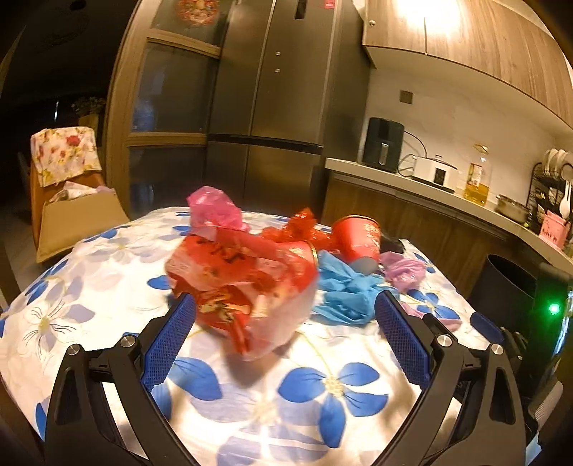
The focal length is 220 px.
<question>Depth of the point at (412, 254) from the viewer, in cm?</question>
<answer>Approximately 49.9 cm.</answer>
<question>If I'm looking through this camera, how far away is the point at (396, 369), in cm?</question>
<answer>Estimated at 17.7 cm.</answer>
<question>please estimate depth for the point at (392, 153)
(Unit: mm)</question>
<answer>Roughly 1063 mm.</answer>
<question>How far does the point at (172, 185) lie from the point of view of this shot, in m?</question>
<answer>Close to 1.171 m.</answer>
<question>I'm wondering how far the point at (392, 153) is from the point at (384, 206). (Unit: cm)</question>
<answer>They're about 41.0 cm apart.</answer>
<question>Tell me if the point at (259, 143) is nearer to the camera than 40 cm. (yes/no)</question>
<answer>no</answer>
